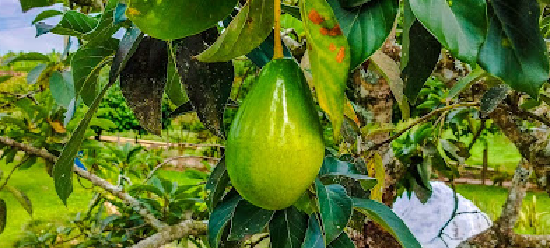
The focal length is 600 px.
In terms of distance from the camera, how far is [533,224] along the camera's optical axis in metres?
4.36

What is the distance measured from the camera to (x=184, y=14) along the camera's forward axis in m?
0.35

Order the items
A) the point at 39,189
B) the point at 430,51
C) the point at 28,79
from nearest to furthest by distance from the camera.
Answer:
1. the point at 430,51
2. the point at 28,79
3. the point at 39,189

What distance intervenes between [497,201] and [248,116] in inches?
213

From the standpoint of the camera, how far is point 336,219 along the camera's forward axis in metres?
0.57

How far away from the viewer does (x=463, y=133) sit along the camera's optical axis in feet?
13.8

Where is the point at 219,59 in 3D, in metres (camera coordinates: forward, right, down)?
(0.37, -0.03, -0.04)

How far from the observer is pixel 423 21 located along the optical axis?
39 centimetres

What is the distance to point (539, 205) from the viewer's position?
5.42 meters

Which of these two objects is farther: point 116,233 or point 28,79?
point 116,233

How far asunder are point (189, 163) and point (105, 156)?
14.8 ft

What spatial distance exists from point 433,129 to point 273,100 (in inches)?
44.8

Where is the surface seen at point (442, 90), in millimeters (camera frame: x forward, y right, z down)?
(1992, 550, -111)

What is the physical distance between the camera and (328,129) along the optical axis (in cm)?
273

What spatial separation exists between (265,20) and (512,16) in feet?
0.60

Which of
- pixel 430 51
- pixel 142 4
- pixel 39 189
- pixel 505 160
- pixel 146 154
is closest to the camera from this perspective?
pixel 142 4

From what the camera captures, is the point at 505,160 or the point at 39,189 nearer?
the point at 39,189

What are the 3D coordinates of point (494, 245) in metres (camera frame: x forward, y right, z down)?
(1.58, 0.56, 0.31)

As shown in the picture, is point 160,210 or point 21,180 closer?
point 160,210

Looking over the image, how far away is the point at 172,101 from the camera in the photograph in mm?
713

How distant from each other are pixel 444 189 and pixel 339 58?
3.66 metres

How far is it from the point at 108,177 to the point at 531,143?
1443 mm

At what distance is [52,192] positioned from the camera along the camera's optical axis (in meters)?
5.62
